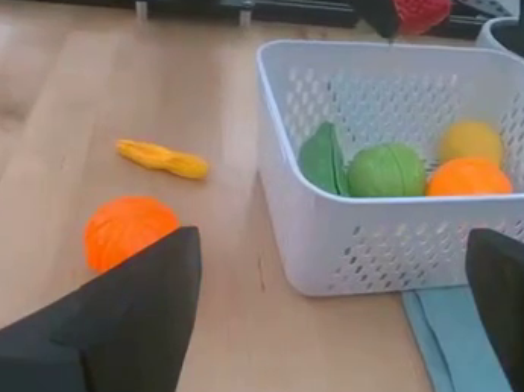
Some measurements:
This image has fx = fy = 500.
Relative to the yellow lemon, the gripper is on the left.
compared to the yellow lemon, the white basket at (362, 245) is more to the left in this shot.
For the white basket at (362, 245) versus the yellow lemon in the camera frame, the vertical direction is down.
